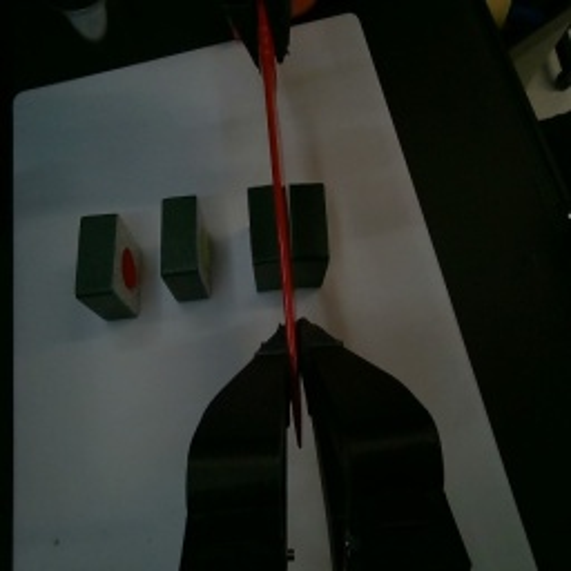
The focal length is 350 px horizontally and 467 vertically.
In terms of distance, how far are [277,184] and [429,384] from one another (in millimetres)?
109

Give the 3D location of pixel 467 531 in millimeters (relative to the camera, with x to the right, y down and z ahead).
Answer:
(80, 82, 152)

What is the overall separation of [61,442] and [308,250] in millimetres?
137

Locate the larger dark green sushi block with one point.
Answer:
(293, 235)

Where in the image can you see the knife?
(273,134)

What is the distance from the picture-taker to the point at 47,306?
183mm

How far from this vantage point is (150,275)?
0.186 meters

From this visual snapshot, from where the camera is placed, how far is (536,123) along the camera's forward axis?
20.7cm

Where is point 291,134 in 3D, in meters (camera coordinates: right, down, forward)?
(0.002, -0.070, 0.210)

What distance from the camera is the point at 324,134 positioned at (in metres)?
0.210

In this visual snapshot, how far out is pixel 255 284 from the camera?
0.175 m

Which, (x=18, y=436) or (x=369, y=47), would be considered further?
(x=369, y=47)

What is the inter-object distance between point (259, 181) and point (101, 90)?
0.118 m

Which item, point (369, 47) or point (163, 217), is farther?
point (369, 47)

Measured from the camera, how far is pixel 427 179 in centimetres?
20.1

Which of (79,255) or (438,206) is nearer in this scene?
(79,255)

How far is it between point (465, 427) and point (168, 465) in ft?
0.465

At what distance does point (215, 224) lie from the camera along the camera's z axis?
19.4 centimetres

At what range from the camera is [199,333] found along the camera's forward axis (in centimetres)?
17.7
